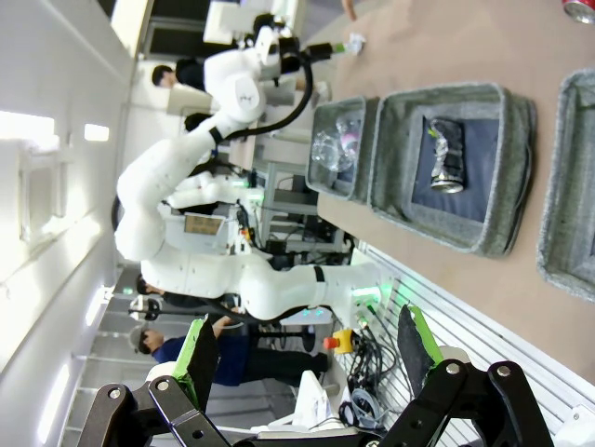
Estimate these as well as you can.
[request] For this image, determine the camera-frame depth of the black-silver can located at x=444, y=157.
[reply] 1.6 ft
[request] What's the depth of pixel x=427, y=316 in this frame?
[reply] 2.5 ft
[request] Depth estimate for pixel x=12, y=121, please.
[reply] 5.5 ft
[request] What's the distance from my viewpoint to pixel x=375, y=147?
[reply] 2.0 ft
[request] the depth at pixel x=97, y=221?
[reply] 12.9 ft
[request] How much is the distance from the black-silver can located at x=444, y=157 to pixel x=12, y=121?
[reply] 8.5 ft
